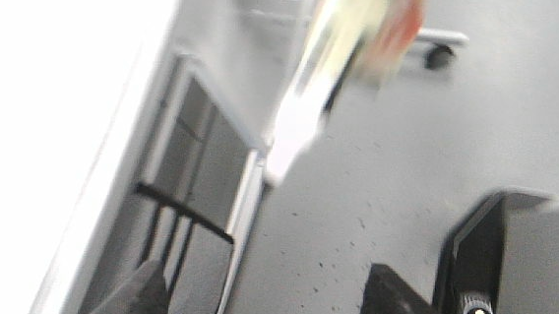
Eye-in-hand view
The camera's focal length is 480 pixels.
Question: Which is the shorter reach from the fingertips, the whiteboard at (29, 91) or the marker at (343, 52)?
Answer: marker

